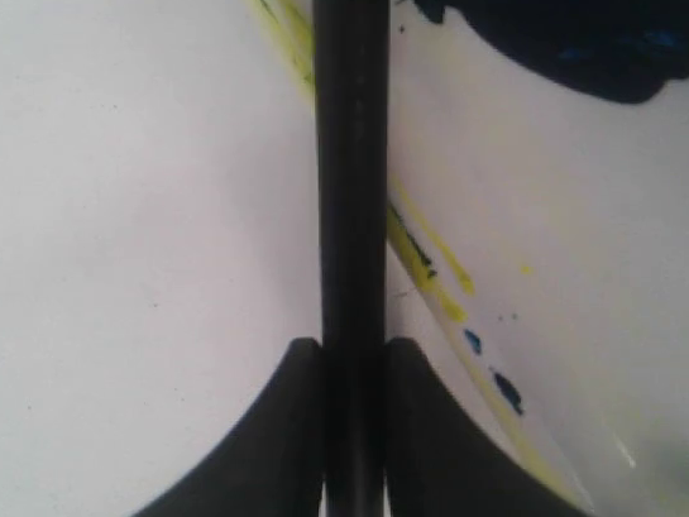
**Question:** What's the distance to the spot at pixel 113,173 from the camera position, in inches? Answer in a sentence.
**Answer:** Looking through the camera, the spot at pixel 113,173 is about 6.8 inches away.

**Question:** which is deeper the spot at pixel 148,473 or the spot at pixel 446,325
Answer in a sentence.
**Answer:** When the spot at pixel 148,473 and the spot at pixel 446,325 are compared by camera distance, the farther is the spot at pixel 148,473.

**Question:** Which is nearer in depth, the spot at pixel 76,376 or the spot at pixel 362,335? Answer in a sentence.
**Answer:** Checking the spot at pixel 76,376 against the spot at pixel 362,335, the one with less depth is the spot at pixel 362,335.

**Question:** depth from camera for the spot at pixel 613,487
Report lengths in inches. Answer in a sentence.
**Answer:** In this image, the depth of the spot at pixel 613,487 is roughly 4.6 inches.

